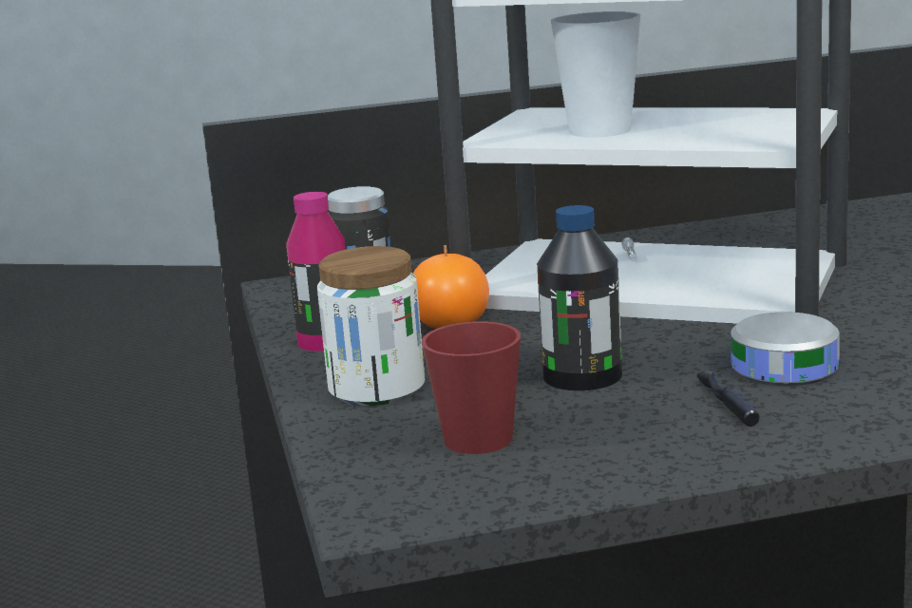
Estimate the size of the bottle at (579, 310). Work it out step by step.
True span ~ 14.7 cm
Edges: (575, 205), (582, 389)
Span in the image = sqrt((582 - 575)**2 + (389 - 205)**2) = 184 px
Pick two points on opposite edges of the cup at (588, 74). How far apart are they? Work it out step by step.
True span ~ 6.8 cm
Edges: (560, 74), (635, 74)
Span in the image = 635 - 560 = 75 px
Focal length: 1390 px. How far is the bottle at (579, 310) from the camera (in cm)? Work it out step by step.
Depth = focal length * true span / span in the image = 1390 * 14.7 / 184 = 111.0 cm
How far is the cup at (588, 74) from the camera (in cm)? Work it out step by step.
Depth = focal length * true span / span in the image = 1390 * 6.8 / 75 = 126.0 cm
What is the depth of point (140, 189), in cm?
488.6
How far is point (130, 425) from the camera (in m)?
3.56
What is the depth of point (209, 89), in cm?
469.3
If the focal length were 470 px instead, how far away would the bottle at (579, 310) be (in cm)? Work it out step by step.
Depth = focal length * true span / span in the image = 470 * 14.7 / 184 = 37.5 cm
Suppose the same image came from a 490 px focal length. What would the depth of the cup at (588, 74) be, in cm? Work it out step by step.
Depth = focal length * true span / span in the image = 490 * 6.8 / 75 = 44.4 cm
